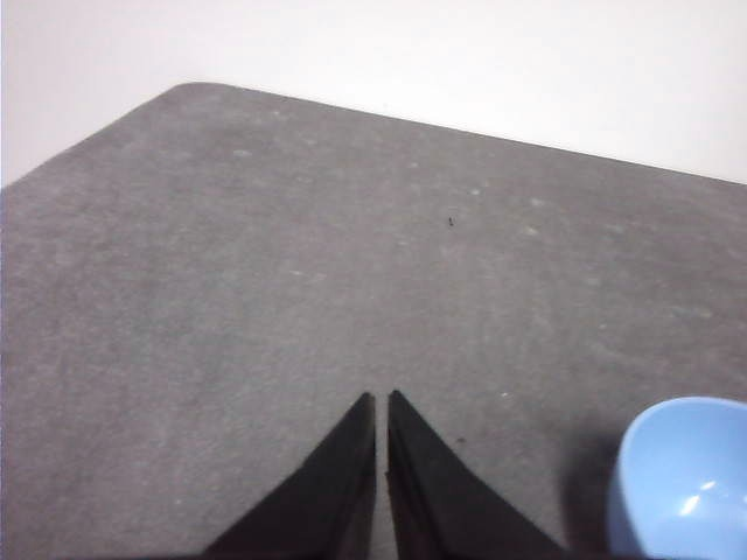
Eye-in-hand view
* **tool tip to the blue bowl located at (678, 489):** 20.2 centimeters
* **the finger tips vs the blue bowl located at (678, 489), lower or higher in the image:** higher
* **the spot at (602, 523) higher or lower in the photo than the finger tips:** lower
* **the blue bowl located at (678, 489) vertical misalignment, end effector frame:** down 11.0 centimeters
